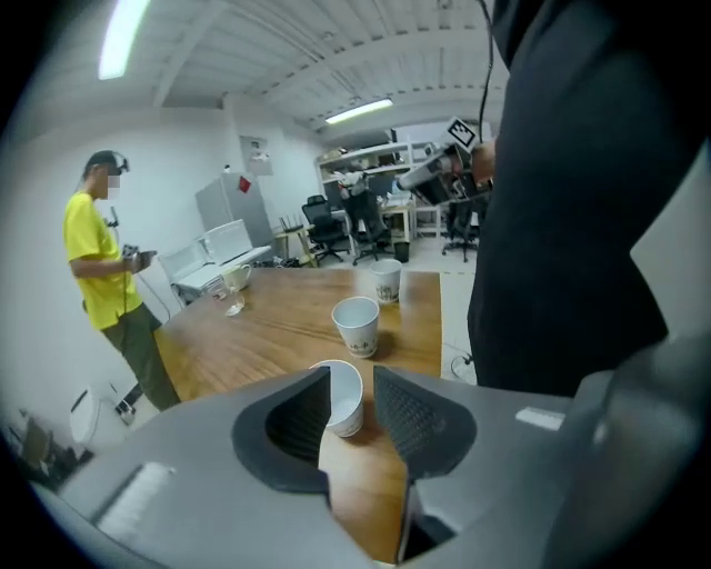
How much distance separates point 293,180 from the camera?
2.58 metres

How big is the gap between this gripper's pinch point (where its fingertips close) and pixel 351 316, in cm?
17.9

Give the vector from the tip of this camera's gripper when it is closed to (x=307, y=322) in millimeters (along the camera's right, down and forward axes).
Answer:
(-123, 42, 272)

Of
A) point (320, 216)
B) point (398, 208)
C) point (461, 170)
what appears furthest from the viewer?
point (320, 216)

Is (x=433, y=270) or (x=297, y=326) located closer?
(x=297, y=326)

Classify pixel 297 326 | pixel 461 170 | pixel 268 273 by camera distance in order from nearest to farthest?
1. pixel 461 170
2. pixel 297 326
3. pixel 268 273

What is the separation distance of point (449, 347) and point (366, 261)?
1.83 m

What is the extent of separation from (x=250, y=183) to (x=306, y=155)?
1.96 m

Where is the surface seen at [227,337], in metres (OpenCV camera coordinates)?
(-0.342, 0.145, 0.371)

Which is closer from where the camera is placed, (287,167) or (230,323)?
(230,323)

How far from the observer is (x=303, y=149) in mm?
2690

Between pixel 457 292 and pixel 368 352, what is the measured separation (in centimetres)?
166.6

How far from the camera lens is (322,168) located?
10.616 feet

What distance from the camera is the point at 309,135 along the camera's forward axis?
2.77 metres

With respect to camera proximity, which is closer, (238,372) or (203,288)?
(238,372)

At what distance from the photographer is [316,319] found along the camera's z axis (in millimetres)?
388

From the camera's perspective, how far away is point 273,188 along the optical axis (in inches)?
86.28

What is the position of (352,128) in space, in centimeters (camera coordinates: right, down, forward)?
(-6.4, -339.1, 289.3)

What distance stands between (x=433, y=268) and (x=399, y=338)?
2.05 meters

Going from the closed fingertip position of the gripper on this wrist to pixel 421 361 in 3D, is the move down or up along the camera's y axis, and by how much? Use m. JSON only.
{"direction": "down", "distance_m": 0.076}

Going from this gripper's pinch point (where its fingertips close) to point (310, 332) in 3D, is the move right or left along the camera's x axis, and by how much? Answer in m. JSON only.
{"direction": "left", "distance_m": 0.107}

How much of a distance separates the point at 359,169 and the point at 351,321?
407.9 cm

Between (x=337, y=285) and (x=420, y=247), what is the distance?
2.61 m

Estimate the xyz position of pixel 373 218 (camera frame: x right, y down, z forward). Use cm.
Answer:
(23.6, -84.1, 208.9)

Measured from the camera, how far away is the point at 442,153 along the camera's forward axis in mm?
239

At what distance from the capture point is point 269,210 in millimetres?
2187

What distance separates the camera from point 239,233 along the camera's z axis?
1080 millimetres
